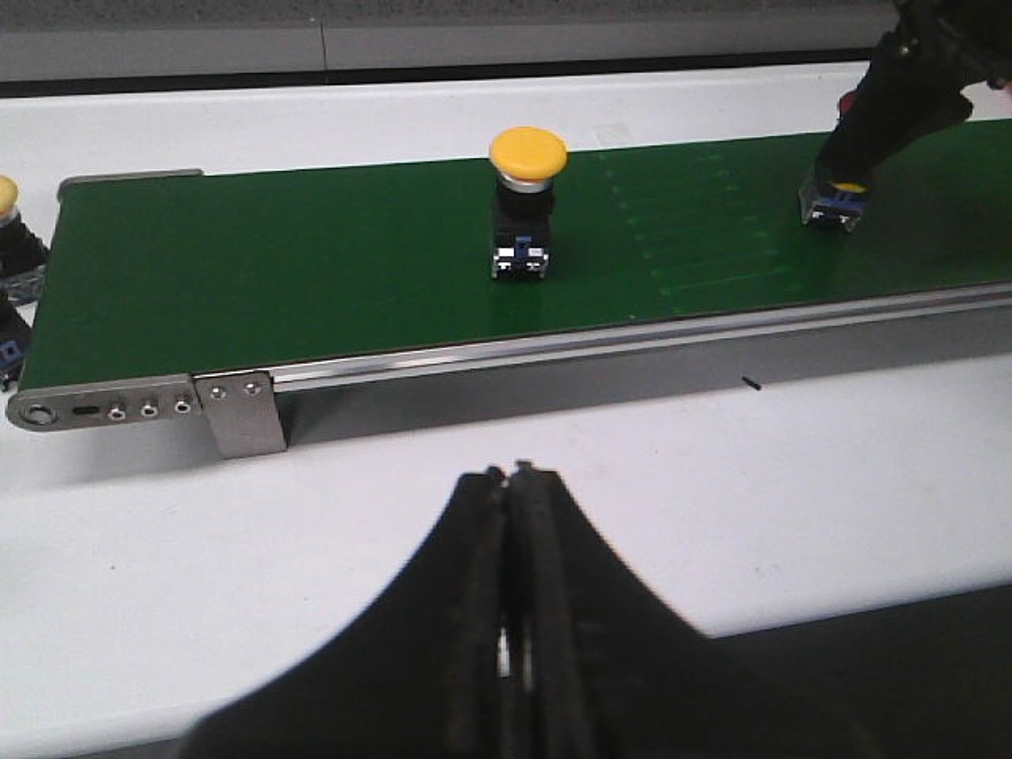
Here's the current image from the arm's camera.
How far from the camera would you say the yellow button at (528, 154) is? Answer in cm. Maybe 36.3 cm.
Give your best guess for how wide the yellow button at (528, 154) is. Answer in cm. That'd be about 3.7 cm.
